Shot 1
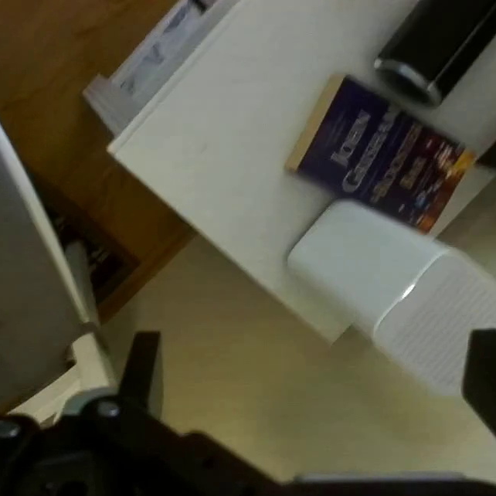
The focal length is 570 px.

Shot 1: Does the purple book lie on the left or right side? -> Right.
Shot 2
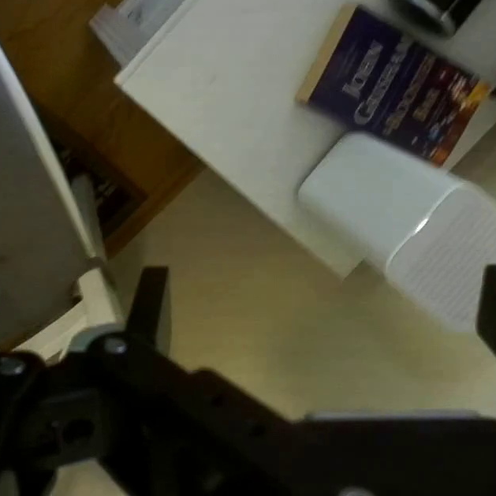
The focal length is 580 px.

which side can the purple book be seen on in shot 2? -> Right.
